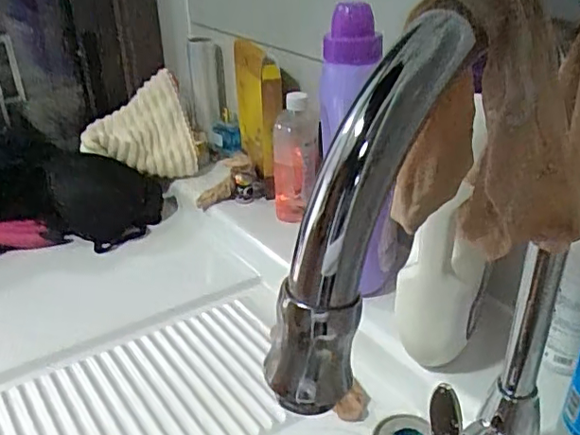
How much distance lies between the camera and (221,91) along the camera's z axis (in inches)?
40.70

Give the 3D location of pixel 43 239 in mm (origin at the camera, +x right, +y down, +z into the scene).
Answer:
(-346, 31, 808)

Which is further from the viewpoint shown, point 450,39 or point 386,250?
point 386,250

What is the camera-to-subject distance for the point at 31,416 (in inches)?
21.27

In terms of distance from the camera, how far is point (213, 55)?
3.068 ft

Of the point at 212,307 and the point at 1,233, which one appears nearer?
the point at 212,307

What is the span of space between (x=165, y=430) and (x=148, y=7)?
0.789 meters

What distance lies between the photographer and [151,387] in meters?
0.582

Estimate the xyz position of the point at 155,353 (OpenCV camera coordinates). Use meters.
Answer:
(-0.147, 0.149, 0.623)

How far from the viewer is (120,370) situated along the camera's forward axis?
605 millimetres

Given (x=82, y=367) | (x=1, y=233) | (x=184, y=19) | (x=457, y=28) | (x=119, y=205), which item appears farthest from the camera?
(x=184, y=19)

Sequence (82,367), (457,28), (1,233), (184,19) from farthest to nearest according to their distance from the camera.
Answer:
(184,19) → (1,233) → (82,367) → (457,28)

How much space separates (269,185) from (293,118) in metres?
0.125

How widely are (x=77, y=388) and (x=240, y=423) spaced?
0.176 metres

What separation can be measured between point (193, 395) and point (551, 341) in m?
0.352

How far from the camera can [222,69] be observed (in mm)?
975

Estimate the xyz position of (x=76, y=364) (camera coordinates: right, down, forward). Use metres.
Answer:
(-0.226, 0.156, 0.608)

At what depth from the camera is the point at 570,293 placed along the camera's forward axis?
48.5 cm

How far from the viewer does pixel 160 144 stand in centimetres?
92.0

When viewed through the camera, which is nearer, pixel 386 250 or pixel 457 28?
pixel 457 28

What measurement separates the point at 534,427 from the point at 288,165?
50.7cm

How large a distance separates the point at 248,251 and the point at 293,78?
275 mm

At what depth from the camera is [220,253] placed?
0.822 metres
